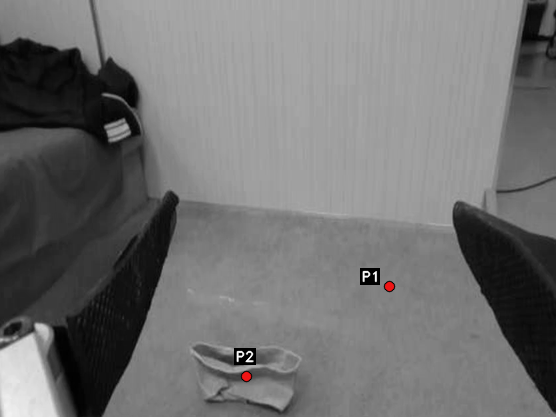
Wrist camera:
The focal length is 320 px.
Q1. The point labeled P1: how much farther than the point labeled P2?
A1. Close to 23.6 cm.

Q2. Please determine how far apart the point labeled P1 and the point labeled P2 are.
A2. approx 42.5 cm

